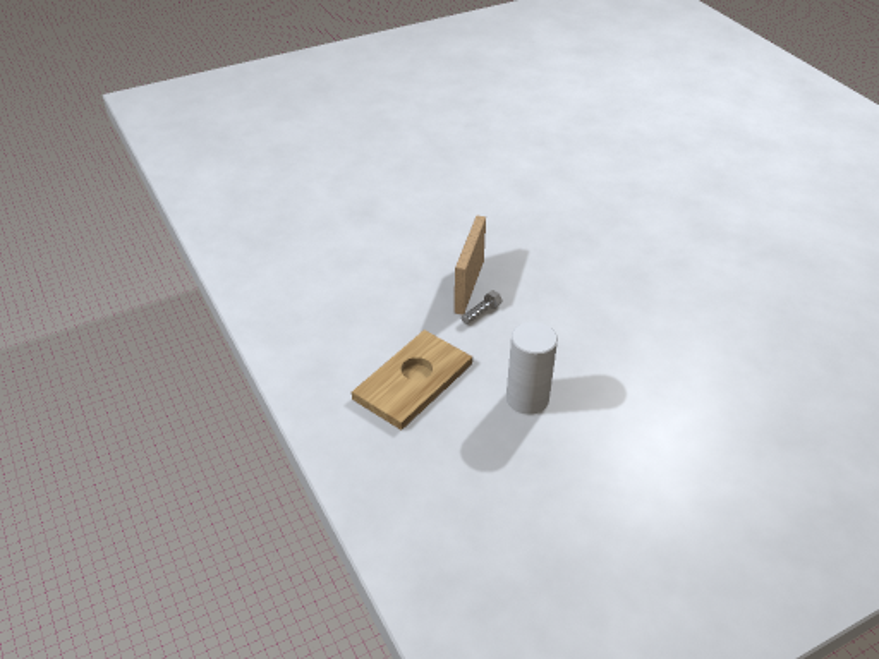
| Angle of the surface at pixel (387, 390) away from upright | 90° |
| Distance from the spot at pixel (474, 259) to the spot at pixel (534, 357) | 6.8 inches |
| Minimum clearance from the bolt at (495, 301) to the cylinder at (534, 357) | 3.3 inches |
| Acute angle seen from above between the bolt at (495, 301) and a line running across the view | 46° |
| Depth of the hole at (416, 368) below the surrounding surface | 0.4 inches |
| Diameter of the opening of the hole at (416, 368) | 1.1 inches |
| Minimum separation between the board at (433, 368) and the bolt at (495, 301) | 1.4 inches |
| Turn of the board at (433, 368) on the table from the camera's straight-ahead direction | 38° |
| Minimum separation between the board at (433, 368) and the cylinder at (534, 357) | 1.8 inches |
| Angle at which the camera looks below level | 44° |
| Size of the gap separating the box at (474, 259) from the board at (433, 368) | 1.7 inches |
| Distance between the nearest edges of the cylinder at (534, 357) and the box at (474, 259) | 4.0 inches |
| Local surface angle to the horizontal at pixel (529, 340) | 1° |
